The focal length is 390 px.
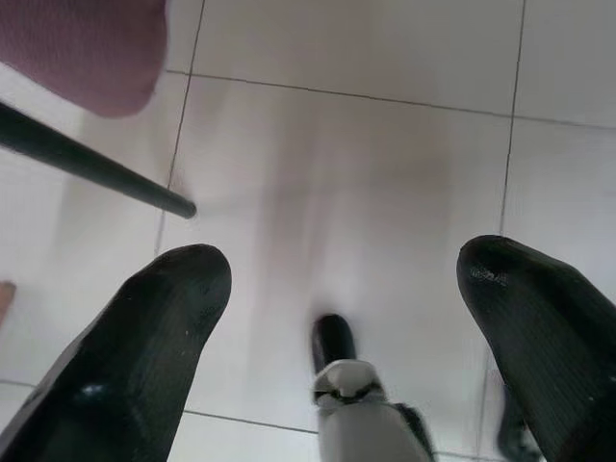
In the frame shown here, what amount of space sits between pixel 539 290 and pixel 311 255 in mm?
615

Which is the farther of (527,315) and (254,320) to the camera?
(254,320)

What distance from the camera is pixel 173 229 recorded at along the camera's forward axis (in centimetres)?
69.7

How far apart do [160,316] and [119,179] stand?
42.9cm

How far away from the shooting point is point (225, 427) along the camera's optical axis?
65.4 centimetres

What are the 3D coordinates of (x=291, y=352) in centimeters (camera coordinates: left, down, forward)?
(3.7, 21.1, 66.5)

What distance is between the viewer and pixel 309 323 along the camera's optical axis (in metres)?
0.670

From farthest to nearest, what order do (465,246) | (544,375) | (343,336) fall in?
(343,336) → (465,246) → (544,375)

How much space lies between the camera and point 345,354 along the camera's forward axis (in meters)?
0.627

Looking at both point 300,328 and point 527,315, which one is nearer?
point 527,315

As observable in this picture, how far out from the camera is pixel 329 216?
0.692 metres

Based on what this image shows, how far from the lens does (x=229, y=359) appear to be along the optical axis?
26.21 inches

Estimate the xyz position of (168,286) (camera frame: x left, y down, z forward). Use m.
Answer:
(0.027, 0.011, 0.074)

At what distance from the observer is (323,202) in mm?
696

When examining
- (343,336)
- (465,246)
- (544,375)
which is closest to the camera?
(544,375)

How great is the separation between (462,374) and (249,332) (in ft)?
1.197

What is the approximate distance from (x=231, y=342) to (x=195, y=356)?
617 millimetres

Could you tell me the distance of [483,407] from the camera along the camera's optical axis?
0.643 metres

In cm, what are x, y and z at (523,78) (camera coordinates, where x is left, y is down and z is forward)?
(-38.0, -27.3, 70.5)

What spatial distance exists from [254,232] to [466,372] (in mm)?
430

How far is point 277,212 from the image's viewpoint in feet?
2.281

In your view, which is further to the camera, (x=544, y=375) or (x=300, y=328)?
(x=300, y=328)

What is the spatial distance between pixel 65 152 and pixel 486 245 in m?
0.376
